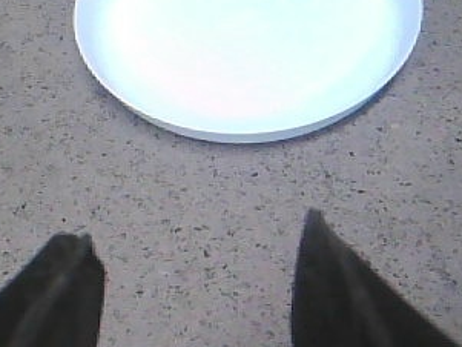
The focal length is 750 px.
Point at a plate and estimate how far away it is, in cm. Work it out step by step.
Pixel: (238, 19)
Edge pixels: (74, 19), (419, 19)
Apparent size = 419 − 74 = 345 px
Real size ≈ 18.1 cm
Distance from the camera = focal length × real size / apparent size = 750 × 18.1 / 345 = 39.3 cm
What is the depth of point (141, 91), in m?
0.385
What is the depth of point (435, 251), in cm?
32.1
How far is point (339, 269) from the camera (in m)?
0.106
